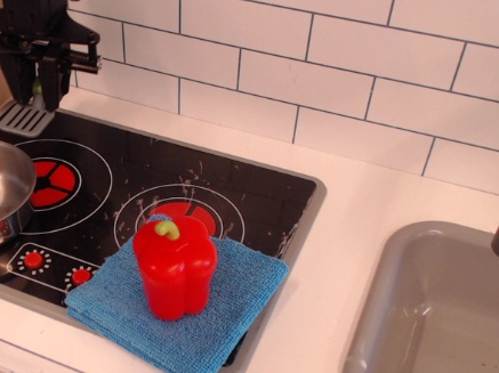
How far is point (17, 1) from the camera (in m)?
0.47
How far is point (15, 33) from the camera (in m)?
0.49
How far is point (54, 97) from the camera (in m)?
0.52
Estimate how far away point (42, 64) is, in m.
0.50
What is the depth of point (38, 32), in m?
0.48
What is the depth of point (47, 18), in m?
0.49
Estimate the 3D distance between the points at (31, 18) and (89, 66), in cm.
5.2
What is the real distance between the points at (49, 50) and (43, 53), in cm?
0.7
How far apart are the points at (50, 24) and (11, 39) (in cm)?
3.3
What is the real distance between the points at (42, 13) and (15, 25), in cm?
2.4
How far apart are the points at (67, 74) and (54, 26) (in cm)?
4.5
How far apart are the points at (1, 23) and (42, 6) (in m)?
0.04
